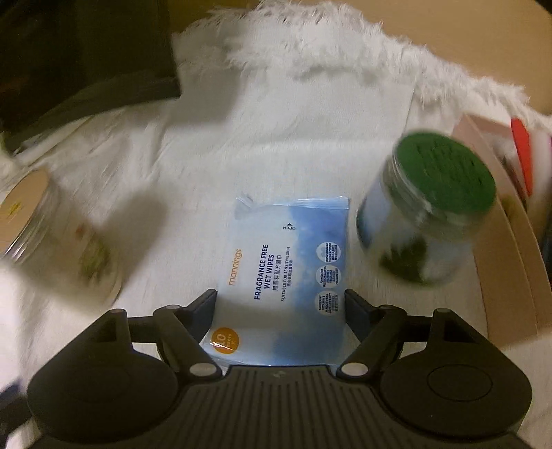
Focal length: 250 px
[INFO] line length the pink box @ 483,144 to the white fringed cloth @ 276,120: 19.5 cm
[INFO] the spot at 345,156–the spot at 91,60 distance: 25.1 cm
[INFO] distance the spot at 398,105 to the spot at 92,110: 30.2 cm
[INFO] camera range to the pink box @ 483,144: 16.1 cm
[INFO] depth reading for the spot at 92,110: 17.8 cm
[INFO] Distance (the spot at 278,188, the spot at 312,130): 7.5 cm
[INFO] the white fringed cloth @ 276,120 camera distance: 22.7 cm
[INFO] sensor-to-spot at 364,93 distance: 21.1 cm
